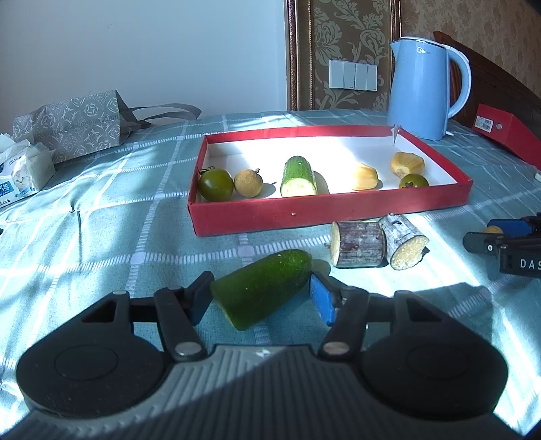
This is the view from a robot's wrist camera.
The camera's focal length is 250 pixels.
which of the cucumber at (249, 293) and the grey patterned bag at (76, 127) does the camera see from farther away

The grey patterned bag.

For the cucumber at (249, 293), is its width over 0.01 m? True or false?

true

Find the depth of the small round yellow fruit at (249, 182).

About 0.242 m from the camera.

